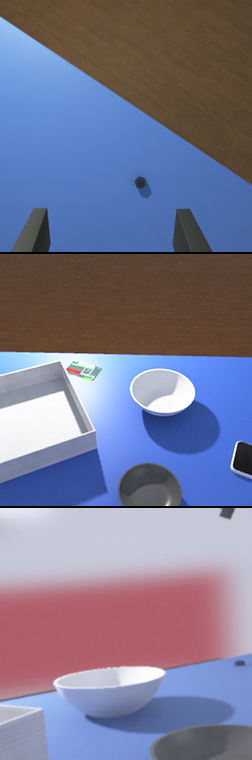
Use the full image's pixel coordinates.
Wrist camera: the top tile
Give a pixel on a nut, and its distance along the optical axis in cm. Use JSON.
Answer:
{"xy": [140, 186], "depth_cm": 41.0}

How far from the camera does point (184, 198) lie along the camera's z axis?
16.22 inches

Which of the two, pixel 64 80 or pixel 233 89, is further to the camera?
pixel 233 89

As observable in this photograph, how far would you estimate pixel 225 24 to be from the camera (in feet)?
4.319

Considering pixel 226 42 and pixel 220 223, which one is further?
pixel 226 42

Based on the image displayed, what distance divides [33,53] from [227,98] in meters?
1.048

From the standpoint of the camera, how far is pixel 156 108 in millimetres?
1295

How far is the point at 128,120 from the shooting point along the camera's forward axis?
426mm

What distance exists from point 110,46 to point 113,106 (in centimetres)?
97.4

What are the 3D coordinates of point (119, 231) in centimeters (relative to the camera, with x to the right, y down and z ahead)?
(-1.0, 16.0, 41.2)

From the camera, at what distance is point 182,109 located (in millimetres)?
1289

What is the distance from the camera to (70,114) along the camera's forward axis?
431 millimetres

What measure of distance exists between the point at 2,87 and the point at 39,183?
171mm

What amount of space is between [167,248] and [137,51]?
106.7cm

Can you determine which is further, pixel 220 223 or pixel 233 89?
pixel 233 89

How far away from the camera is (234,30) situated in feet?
4.304

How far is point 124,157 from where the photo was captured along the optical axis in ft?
1.382

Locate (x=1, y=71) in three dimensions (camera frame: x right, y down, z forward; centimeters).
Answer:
(-20.8, -9.1, 44.2)
